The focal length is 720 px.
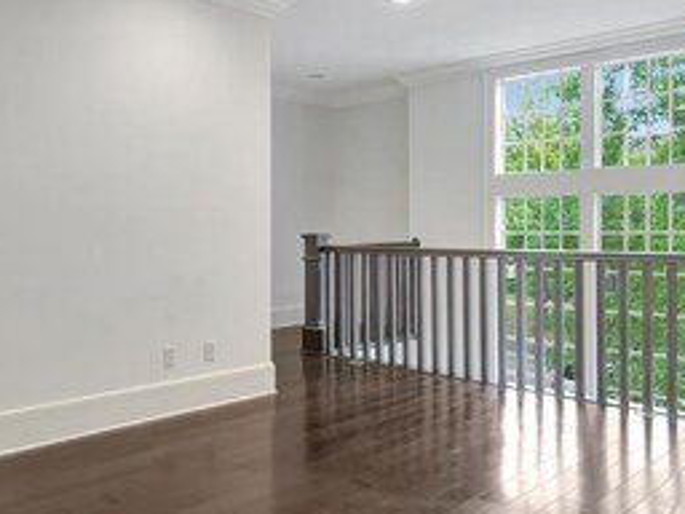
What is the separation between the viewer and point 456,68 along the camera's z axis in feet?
24.1

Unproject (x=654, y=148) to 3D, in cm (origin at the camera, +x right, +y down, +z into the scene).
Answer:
(255, -92, 640)

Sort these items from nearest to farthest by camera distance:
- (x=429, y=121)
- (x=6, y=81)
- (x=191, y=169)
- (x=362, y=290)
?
1. (x=6, y=81)
2. (x=191, y=169)
3. (x=362, y=290)
4. (x=429, y=121)

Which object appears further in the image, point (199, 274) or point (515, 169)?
point (515, 169)

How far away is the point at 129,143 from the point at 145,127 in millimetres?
158

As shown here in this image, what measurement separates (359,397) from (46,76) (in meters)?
2.81

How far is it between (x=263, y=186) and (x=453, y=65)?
3.19 meters

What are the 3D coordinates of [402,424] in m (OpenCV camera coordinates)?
(0.32, 0.96, 4.24)

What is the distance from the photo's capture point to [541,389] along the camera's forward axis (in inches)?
200

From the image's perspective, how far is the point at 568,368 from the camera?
6900 millimetres

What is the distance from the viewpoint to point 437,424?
168 inches

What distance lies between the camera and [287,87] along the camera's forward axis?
819cm

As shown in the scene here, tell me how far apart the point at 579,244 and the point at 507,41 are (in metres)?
1.93

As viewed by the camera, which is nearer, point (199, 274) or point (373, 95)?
point (199, 274)

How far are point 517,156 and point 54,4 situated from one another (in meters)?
4.72

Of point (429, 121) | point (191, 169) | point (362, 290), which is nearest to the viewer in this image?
point (191, 169)

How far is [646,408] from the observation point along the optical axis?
15.1 ft

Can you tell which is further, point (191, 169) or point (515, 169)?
point (515, 169)

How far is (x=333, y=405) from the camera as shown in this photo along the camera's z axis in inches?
184

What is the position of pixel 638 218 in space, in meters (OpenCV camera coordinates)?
(2.46, -0.34, 6.51)

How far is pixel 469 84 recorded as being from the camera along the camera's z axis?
734 centimetres

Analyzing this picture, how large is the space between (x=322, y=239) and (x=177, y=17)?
2.53 metres

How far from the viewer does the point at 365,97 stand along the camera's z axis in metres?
8.57
